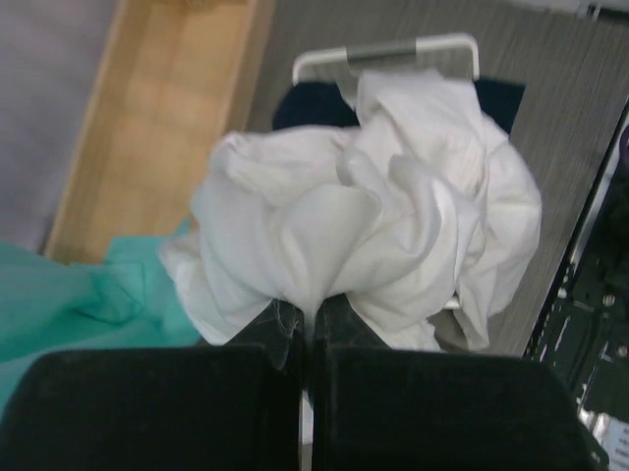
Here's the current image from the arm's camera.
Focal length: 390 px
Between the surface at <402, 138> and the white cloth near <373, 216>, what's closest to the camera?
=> The white cloth near <373, 216>
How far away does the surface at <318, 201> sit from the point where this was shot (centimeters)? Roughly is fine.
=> Around 11 centimeters
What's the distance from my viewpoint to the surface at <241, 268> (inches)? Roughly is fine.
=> Around 5 inches
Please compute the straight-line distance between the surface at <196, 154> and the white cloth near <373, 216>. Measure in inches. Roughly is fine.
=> Around 20 inches
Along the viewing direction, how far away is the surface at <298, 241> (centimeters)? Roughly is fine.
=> Around 11 centimeters
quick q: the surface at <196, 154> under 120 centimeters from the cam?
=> Yes
